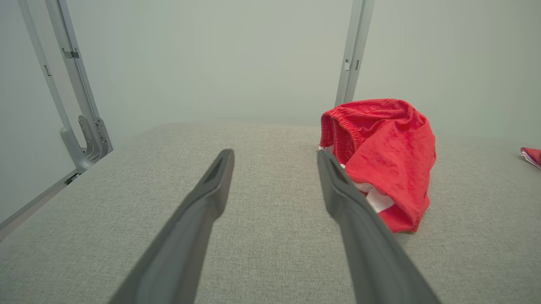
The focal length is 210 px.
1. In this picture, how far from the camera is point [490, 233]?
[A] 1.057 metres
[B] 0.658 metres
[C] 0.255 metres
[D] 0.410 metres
[C] 0.255 metres
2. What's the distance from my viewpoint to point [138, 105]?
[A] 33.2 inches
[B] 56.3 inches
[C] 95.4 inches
[A] 33.2 inches
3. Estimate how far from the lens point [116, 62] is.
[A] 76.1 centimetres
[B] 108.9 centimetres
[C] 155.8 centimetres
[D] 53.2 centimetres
[A] 76.1 centimetres
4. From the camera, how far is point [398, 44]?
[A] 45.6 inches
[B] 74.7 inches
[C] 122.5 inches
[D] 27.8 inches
[D] 27.8 inches
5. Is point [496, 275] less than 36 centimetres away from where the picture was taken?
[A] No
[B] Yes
[B] Yes
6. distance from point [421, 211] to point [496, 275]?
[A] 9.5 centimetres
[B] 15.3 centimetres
[A] 9.5 centimetres
